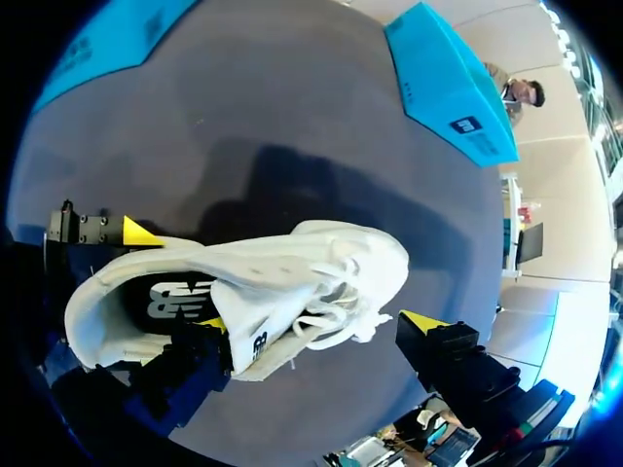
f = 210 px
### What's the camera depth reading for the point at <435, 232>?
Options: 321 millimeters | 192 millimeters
321 millimeters

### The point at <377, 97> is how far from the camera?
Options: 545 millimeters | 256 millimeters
256 millimeters

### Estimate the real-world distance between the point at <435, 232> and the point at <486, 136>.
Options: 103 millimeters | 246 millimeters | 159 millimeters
246 millimeters

